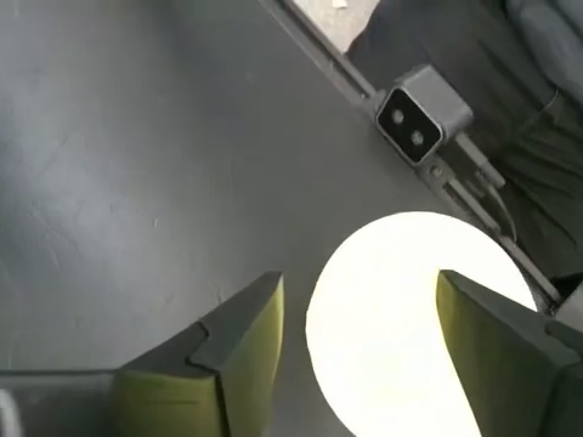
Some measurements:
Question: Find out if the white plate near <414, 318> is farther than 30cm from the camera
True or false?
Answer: false

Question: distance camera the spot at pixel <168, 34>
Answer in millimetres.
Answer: 276mm, roughly.

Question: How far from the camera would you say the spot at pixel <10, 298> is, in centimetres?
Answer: Approximately 22.8cm.

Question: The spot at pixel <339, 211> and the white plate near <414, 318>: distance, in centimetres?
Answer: Close to 11.2cm.

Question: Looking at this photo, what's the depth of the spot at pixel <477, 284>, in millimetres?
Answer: Looks like 90mm.

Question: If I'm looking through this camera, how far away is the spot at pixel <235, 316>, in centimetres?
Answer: Close to 7.7cm.

